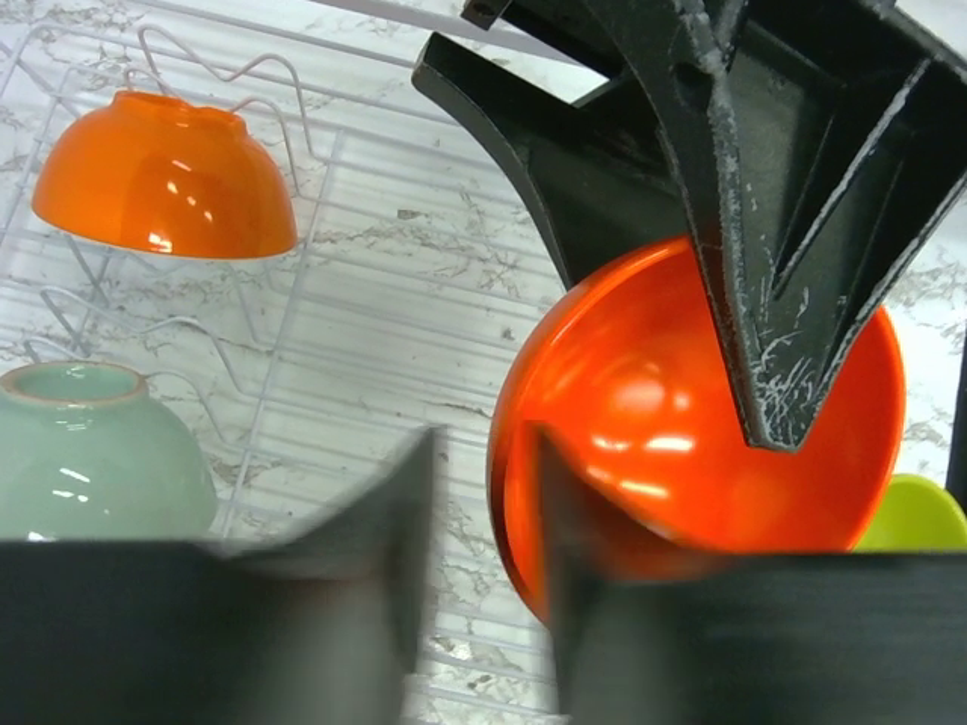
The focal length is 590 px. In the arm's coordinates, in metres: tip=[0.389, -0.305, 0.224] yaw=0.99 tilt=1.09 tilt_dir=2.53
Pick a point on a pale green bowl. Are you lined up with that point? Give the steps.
Pale green bowl: at (98, 461)
Going straight down, the gripper lands at: (485, 438)
Gap right in the image ≈ -0.151 m
Gap up in the image ≈ -0.002 m
Image right, in the arm's axes = (cos(yaw), sin(yaw)) = (cos(0.99), sin(0.99)) = (0.549, 0.836)
Image up, in the arm's axes = (-sin(yaw), cos(yaw)) = (-0.836, 0.549)
Move = gap right × image right + gap up × image up = -0.151 × (0.549, 0.836) + (-0.002) × (-0.836, 0.549) = (-0.081, -0.127) m
Goal = tip + move = (0.389, -0.305) + (-0.081, -0.127) = (0.308, -0.432) m
Distance to move = √((-0.081)² + (-0.127)²) = 0.151 m
Lined up (within 0.02 m)? 0.151 ≥ 0.02, so no
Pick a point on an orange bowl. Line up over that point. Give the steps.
Orange bowl: at (159, 174)
Going straight down, the gripper lands at: (485, 438)
Gap right in the image ≈ -0.136 m
Gap up in the image ≈ 0.119 m
Image right, in the arm's axes = (cos(yaw), sin(yaw)) = (cos(0.99), sin(0.99)) = (0.549, 0.836)
Image up, in the arm's axes = (-sin(yaw), cos(yaw)) = (-0.836, 0.549)
Move = gap right × image right + gap up × image up = -0.136 × (0.549, 0.836) + 0.119 × (-0.836, 0.549) = (-0.174, -0.048) m
Goal = tip + move = (0.389, -0.305) + (-0.174, -0.048) = (0.215, -0.353) m
Distance to move = √((-0.174)² + (-0.048)²) = 0.180 m
Lined up already (within 0.02 m)? 0.180 ≥ 0.02, so no
